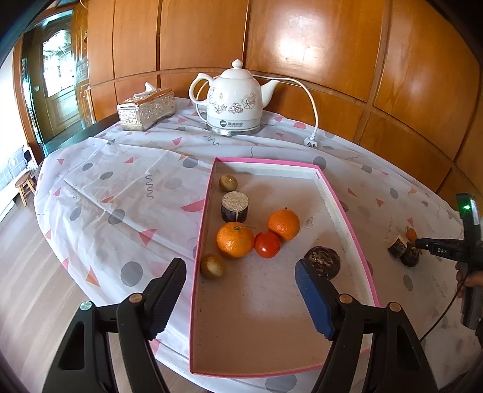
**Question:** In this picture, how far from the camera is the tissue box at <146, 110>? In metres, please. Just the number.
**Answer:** 0.436

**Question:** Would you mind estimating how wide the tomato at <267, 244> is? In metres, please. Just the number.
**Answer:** 0.029

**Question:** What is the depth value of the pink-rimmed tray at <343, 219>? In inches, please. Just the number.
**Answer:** 8.9

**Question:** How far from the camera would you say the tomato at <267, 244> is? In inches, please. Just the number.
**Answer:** 7.7

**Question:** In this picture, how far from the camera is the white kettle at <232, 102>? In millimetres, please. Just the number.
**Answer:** 381

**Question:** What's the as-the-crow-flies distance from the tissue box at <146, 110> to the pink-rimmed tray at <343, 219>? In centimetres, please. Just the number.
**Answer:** 55.8

